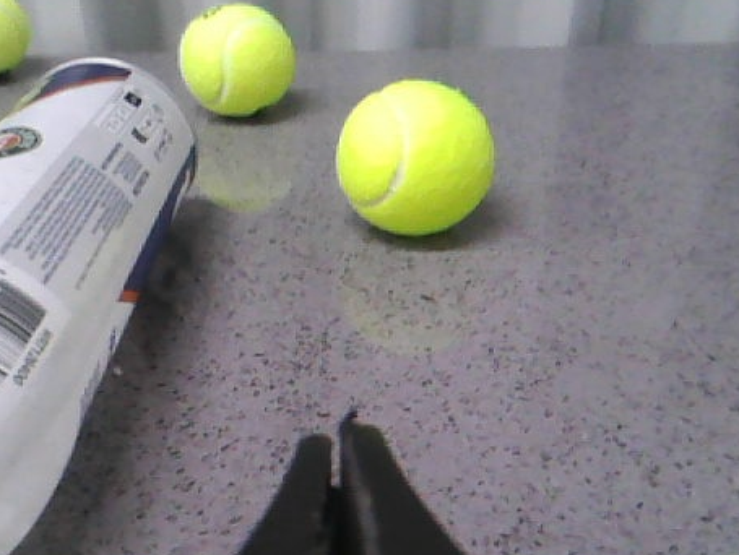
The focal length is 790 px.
the surface at <233, 268> depth (from camera) - 32.7 cm.
d(the surface at <705, 318>, the surface at <250, 411>) - 16.8 cm.
viewer distance to the surface at <38, 98> - 28.8 cm.
depth to the surface at <260, 396> - 25.6 cm.
greater camera distance (the surface at <250, 411>, the surface at <345, 229>) - The surface at <345, 229>.
depth reading for the surface at <356, 216> - 37.0 cm.
depth reading for the surface at <705, 318> - 29.6 cm.
